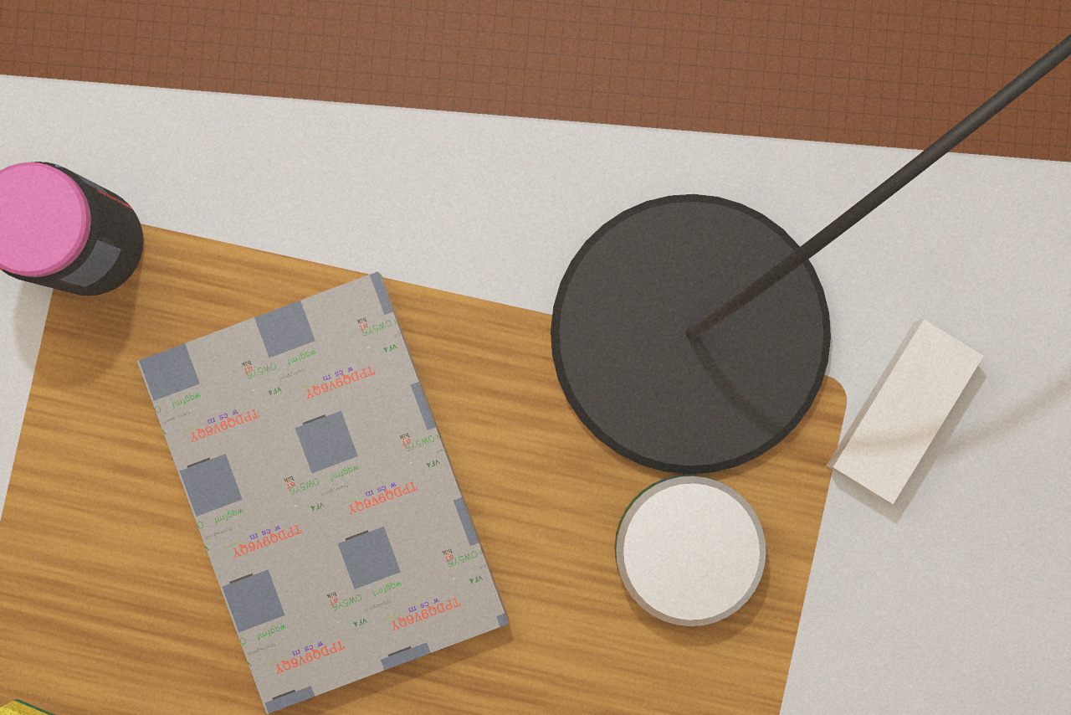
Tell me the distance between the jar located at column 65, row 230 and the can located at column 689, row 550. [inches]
15.2 inches
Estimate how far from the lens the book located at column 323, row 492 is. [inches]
45.6 inches
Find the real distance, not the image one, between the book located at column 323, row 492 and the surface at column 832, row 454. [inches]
11.7 inches
